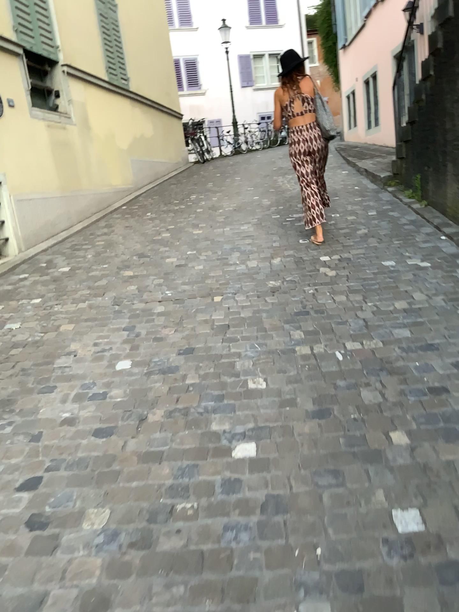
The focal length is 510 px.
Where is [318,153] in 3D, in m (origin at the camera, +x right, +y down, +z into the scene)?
(0.81, -1.32, 4.62)

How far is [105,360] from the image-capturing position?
9.44 ft

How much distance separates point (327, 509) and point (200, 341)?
4.78 ft

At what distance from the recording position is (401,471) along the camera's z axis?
184 centimetres

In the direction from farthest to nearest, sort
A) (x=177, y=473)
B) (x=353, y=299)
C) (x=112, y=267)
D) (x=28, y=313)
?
(x=112, y=267) > (x=28, y=313) > (x=353, y=299) > (x=177, y=473)

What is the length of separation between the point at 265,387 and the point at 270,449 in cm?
47

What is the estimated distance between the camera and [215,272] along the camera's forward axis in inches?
165

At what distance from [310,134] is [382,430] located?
3.18 m

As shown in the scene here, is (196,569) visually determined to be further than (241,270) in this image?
No

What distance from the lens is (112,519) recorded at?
1.76 meters

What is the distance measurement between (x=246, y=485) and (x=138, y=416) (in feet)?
2.28

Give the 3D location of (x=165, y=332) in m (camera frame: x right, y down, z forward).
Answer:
(-0.39, 0.21, 3.18)

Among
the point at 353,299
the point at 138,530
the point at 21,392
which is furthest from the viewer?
the point at 353,299

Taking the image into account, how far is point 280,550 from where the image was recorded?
5.19 ft

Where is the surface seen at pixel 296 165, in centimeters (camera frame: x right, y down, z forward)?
(62, -122, 463)

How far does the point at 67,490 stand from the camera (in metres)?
1.92

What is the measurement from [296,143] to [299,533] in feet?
12.0

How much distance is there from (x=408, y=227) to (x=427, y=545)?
378 centimetres

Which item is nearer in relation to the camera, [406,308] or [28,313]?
[406,308]

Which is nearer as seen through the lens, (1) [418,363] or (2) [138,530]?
(2) [138,530]

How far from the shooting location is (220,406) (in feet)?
7.75

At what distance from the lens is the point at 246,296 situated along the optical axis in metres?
3.61

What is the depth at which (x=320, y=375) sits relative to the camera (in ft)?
8.27
